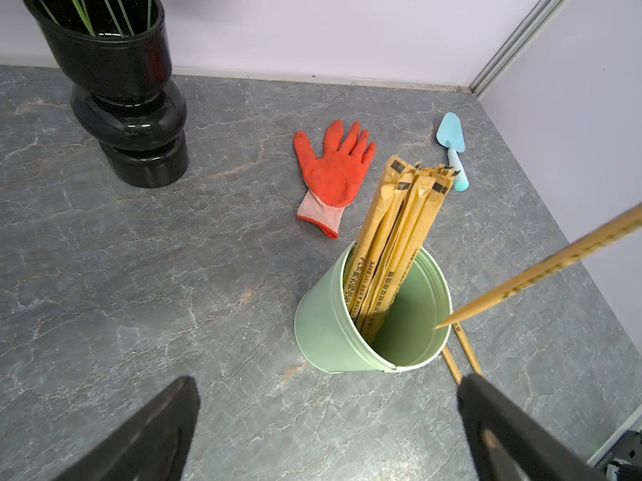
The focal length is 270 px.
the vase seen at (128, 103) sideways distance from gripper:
18.4 cm to the left.
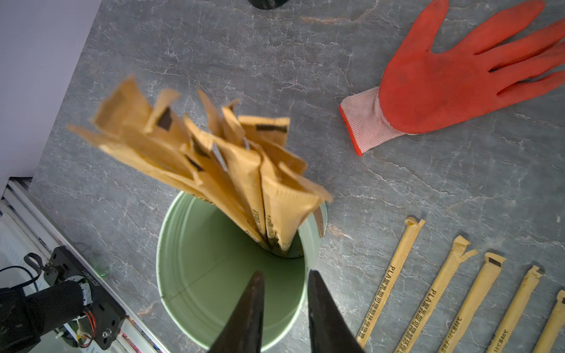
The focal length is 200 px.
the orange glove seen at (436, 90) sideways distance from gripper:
16.7 cm to the right.
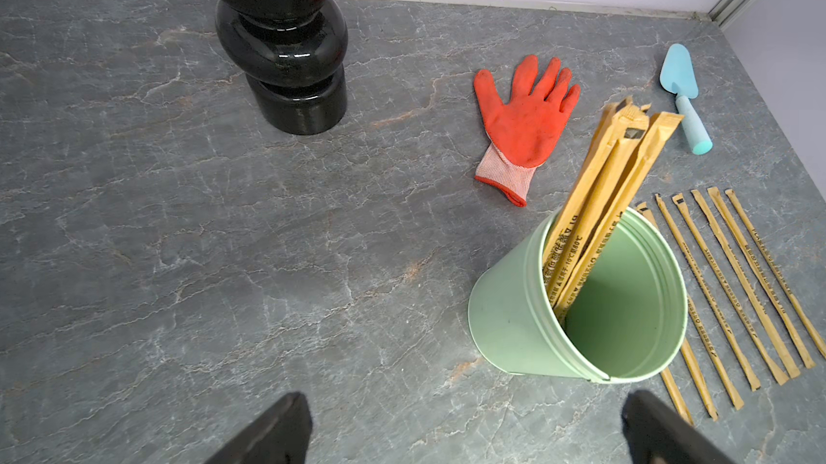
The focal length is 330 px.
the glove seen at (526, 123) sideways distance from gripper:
8.4 cm to the right.
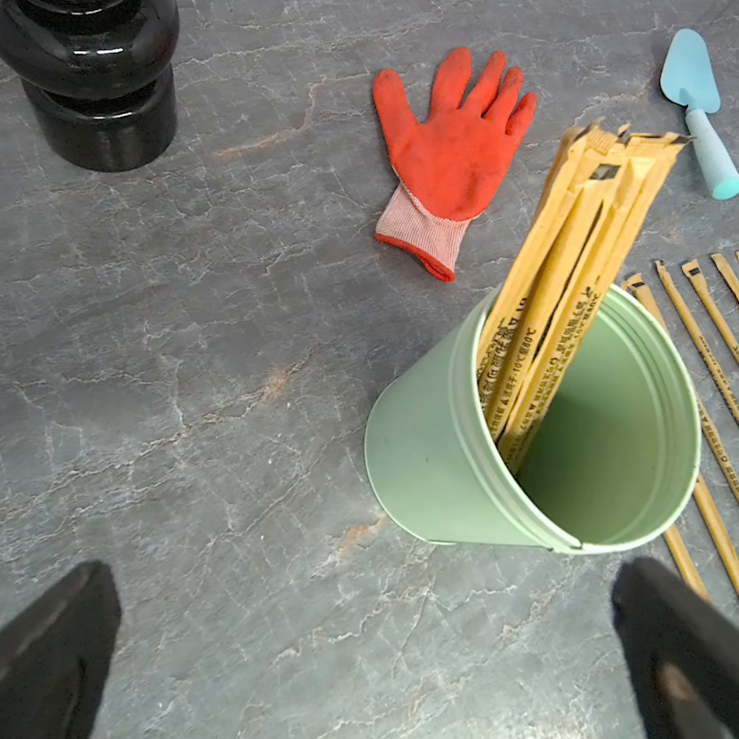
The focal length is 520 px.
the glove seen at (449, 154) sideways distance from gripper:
7.8 cm to the right.
